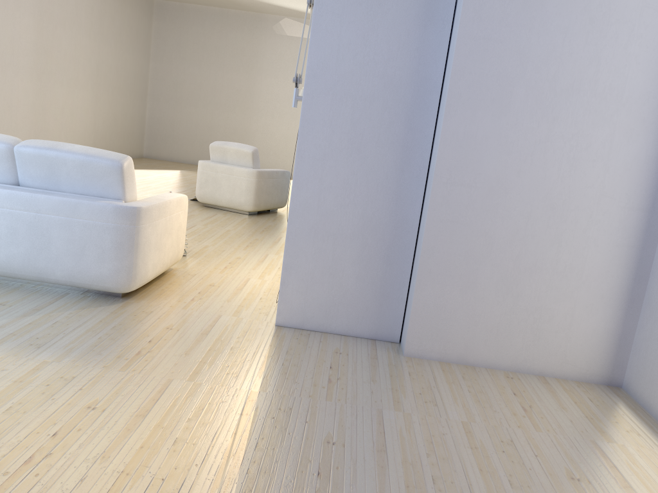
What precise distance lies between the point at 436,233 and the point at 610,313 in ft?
3.27

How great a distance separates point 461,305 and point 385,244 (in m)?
0.52

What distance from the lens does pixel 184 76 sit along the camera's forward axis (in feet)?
43.3

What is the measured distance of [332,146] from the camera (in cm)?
306

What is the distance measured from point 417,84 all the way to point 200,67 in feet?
36.7

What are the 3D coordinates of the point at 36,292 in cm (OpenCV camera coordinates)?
(-168, 26, 328)

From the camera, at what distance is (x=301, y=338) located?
3.11 m

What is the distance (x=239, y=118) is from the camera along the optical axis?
43.6 ft

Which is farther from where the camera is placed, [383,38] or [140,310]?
[140,310]

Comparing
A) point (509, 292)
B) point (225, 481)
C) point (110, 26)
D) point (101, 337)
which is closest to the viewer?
point (225, 481)

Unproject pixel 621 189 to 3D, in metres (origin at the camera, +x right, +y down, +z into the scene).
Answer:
(1.46, -0.28, 2.84)

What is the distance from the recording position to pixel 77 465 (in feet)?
5.81

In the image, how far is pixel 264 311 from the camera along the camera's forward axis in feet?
11.5

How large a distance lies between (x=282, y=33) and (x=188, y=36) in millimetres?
2154

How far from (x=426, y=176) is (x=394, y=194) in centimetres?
19

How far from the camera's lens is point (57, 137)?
31.3ft

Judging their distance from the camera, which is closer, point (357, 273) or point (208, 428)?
point (208, 428)

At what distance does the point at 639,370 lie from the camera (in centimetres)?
289

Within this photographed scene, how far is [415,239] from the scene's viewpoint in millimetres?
3132

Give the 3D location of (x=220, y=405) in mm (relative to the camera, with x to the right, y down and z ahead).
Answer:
(-430, 632, 2265)

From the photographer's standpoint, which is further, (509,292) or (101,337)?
(509,292)

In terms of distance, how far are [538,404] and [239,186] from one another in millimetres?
4991

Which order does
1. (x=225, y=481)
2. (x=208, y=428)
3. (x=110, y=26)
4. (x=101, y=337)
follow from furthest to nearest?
(x=110, y=26) → (x=101, y=337) → (x=208, y=428) → (x=225, y=481)
